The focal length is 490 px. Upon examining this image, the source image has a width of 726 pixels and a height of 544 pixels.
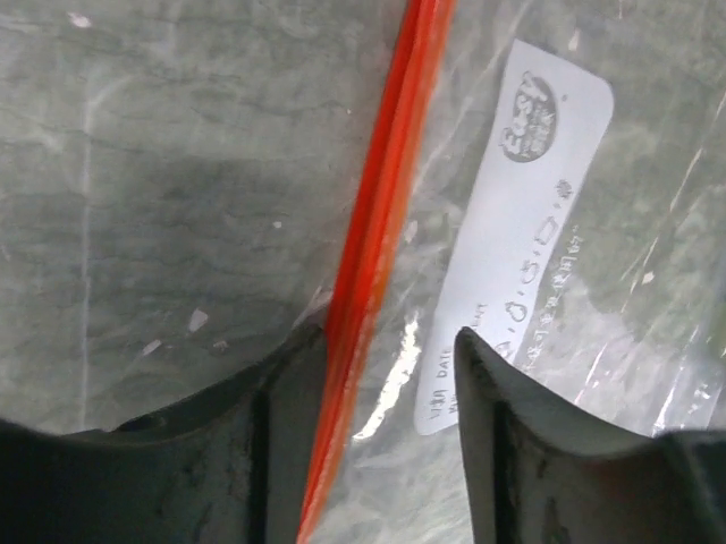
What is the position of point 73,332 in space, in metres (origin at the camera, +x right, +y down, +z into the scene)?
(-0.068, 0.014, 0.122)

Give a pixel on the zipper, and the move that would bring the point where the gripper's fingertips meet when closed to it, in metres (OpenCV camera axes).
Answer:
(381, 227), offset (-0.002, -0.032, -0.003)

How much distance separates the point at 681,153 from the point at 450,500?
7.36 inches

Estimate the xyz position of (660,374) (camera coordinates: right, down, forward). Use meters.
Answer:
(0.176, 0.061, 0.272)

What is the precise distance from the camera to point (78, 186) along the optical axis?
11.0 cm

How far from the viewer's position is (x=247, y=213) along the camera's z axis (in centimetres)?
12.9

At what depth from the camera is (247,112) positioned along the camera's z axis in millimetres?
119

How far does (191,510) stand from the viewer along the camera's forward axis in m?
0.06

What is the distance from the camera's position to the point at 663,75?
0.18m

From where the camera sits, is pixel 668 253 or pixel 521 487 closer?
pixel 521 487

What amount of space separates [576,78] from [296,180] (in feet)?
0.34

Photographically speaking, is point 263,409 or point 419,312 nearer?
point 263,409

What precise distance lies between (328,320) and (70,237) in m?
0.07

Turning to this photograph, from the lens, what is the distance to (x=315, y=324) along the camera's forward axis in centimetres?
15.1

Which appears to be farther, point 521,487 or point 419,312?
point 419,312

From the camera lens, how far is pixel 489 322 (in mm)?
187

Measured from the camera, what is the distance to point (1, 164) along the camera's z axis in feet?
0.34
